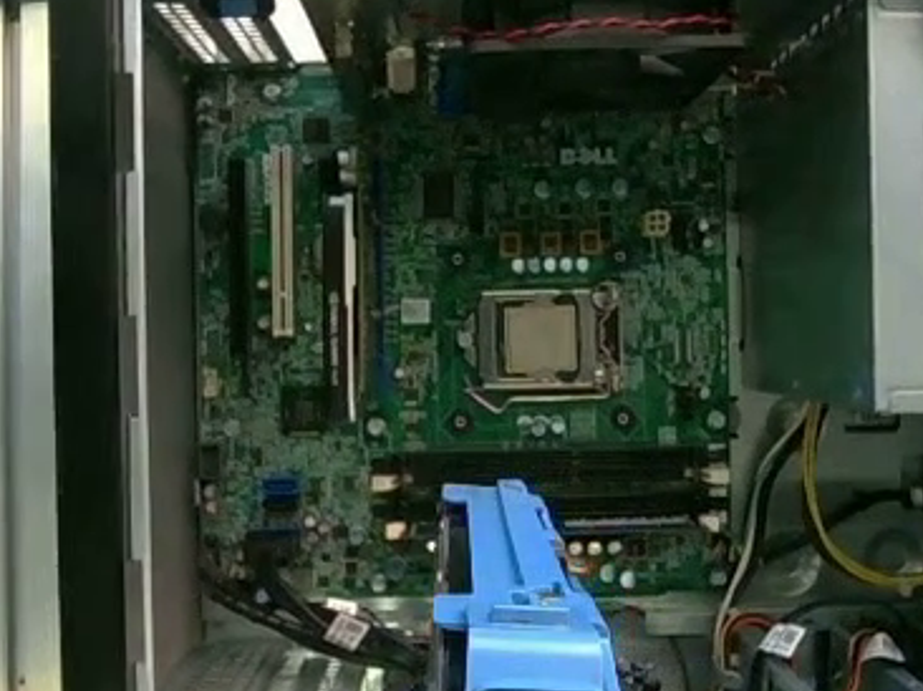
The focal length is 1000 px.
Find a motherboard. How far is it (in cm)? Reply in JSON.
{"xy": [445, 293], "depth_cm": 45.8}
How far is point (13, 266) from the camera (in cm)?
47.6
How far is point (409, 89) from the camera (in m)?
0.435
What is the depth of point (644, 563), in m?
0.459
